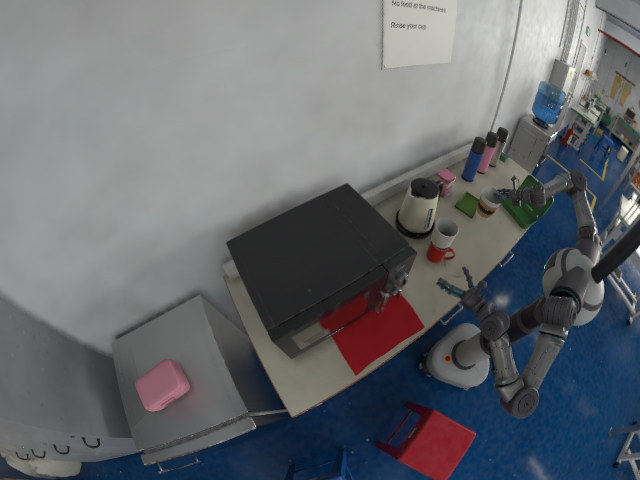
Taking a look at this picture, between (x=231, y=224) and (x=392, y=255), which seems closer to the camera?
(x=392, y=255)

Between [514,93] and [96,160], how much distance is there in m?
2.345

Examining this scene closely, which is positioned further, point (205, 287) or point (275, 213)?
point (205, 287)

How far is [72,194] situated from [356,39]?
3.053 ft

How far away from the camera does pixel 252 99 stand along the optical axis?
23.40 inches

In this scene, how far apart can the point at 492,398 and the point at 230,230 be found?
191.5cm

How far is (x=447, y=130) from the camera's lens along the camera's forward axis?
1.157 meters

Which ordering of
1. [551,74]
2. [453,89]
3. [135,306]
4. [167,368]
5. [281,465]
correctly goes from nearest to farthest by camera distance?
[167,368] → [135,306] → [453,89] → [281,465] → [551,74]

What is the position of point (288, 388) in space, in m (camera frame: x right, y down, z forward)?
(-0.102, 0.482, 0.721)

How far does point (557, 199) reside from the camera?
2216 millimetres

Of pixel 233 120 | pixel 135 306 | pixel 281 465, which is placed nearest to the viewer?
pixel 233 120

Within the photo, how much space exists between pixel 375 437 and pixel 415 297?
41.73 inches

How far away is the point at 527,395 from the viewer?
1.197 feet

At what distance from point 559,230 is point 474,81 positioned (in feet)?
7.358

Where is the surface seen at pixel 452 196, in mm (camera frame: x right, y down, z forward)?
(678, -223, 1162)

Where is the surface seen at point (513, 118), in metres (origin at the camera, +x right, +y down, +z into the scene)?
(1.624, -1.020, 1.514)

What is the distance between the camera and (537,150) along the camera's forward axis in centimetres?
154.5

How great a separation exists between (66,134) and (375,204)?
119.4 centimetres

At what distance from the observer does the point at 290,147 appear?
77.6 cm

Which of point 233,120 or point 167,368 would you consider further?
point 167,368

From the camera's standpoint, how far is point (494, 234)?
100.3cm

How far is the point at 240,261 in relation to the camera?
0.707m

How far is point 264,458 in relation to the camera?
1155 millimetres
